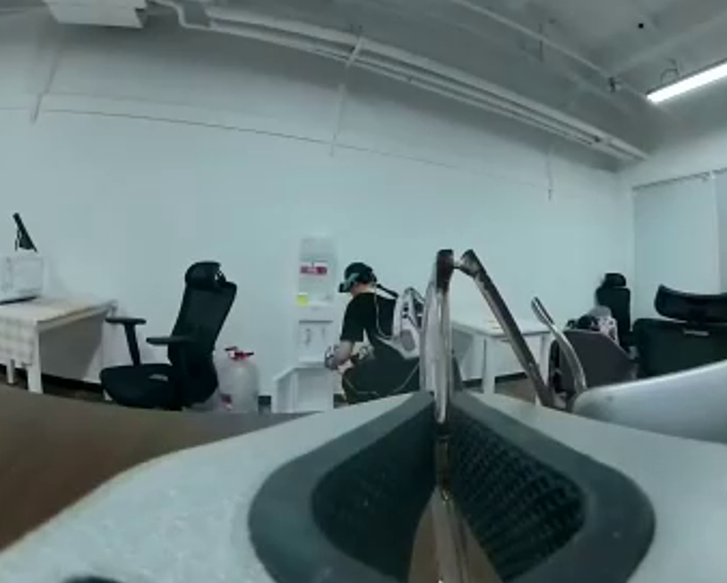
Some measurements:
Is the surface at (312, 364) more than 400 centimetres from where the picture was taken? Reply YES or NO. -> NO
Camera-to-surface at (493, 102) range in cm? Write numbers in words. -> two hundred forty-two centimetres
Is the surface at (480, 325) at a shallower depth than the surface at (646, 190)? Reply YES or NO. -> YES
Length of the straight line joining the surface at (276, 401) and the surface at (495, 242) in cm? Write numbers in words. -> two hundred thirty-two centimetres
